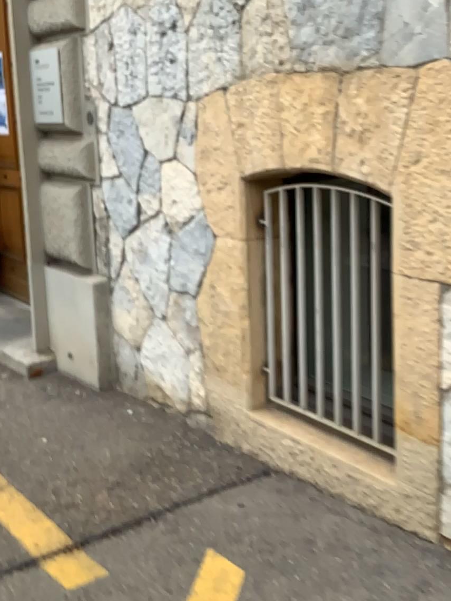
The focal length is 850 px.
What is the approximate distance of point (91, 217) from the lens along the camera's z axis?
15.1ft

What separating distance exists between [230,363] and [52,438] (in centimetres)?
98

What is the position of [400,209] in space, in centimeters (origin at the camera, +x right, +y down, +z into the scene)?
(56, -29, 268)

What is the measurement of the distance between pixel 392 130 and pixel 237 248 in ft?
3.53

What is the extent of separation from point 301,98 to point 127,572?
1721mm

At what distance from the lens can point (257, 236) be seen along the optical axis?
3.50m

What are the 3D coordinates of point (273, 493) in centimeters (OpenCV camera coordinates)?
(19, 74, 333)

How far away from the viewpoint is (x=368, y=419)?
11.6ft

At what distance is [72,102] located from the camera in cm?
460

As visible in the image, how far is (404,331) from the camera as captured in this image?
2757mm

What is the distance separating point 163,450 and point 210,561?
1.18 m

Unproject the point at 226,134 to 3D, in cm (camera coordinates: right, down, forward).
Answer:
(0, -68, 344)

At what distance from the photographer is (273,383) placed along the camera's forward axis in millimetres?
3660

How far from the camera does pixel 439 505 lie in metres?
2.76

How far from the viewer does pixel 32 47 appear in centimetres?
490

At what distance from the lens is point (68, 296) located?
480 cm
